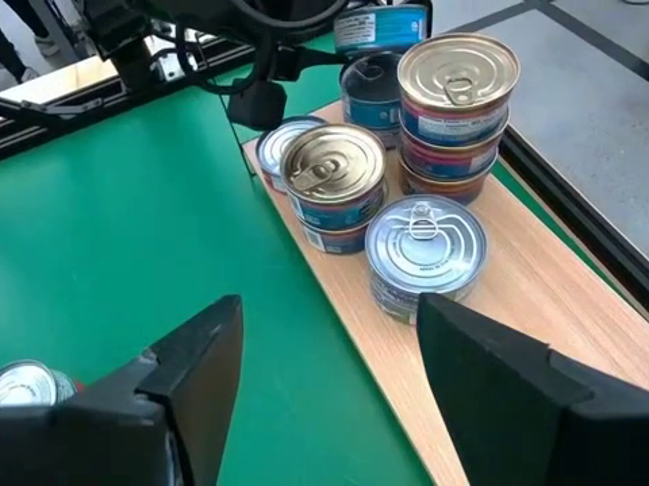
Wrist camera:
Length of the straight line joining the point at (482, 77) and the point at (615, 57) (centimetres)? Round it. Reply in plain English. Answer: My estimate is 186 cm.
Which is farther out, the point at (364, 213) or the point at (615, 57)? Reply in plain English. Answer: Looks like the point at (615, 57).
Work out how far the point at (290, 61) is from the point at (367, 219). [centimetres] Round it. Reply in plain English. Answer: It comes to 15 cm.
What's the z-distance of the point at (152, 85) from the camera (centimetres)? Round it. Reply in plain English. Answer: 66 cm.
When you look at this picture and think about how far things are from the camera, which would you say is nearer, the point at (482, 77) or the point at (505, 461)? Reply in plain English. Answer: Looks like the point at (505, 461).
